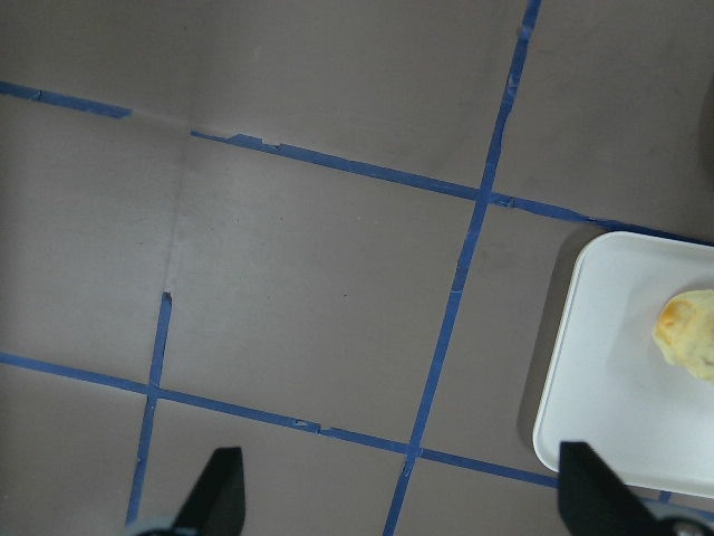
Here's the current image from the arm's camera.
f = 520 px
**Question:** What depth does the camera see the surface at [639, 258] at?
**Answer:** 43.6 centimetres

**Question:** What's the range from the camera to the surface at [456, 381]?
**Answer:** 46.4 centimetres

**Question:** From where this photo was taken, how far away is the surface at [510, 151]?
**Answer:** 42.6 centimetres

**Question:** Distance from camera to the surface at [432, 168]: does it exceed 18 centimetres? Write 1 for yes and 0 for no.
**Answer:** 1

